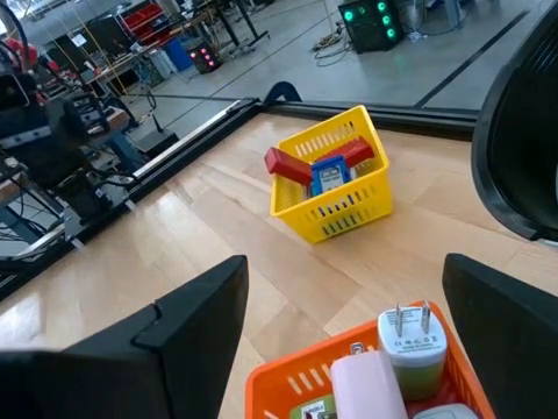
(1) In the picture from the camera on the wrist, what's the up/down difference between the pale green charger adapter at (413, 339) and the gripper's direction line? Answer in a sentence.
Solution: Go 6.1 cm down.
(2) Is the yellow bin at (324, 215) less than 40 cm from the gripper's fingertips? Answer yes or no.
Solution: yes
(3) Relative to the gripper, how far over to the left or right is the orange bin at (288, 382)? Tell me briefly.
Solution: Close to 2.6 cm left.
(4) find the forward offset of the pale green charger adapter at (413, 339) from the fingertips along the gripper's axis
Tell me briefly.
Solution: 4.5 cm.
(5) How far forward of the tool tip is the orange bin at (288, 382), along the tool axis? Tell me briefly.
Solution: 6.8 cm ahead.
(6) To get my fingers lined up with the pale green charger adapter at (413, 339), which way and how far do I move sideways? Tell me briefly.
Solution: 3.4 cm right, roughly.
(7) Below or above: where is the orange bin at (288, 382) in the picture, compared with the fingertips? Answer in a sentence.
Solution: In the picture, the orange bin at (288, 382) is below the fingertips.
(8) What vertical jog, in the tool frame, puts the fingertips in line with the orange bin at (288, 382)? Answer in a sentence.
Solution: You need 11.1 cm down.
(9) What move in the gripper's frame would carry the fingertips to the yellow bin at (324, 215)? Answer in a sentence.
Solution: It's 0.2 cm left, 7.2 cm down and 22.2 cm forward.
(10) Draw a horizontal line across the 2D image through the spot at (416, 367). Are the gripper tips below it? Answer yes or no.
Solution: No.
